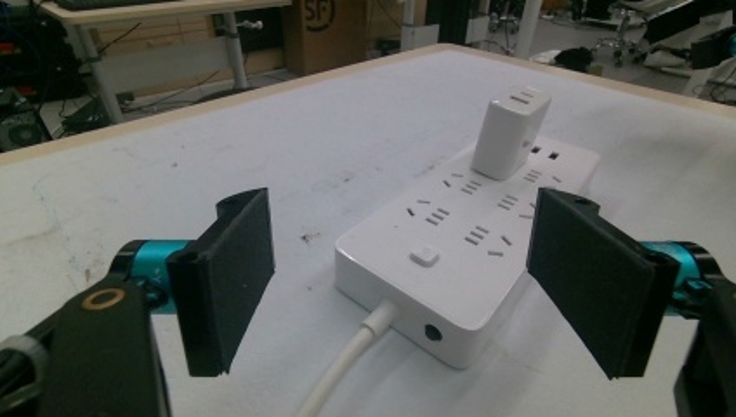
Operator: What's the camera depth reading for the surface at (63,178)?
Robot: 11.9 in.
Operator: What's the camera depth reading for the small square button at pixel (426,256)?
Robot: 7.6 in.
Operator: What's the camera depth reading for the surface at (309,131)?
Robot: 15.1 in.
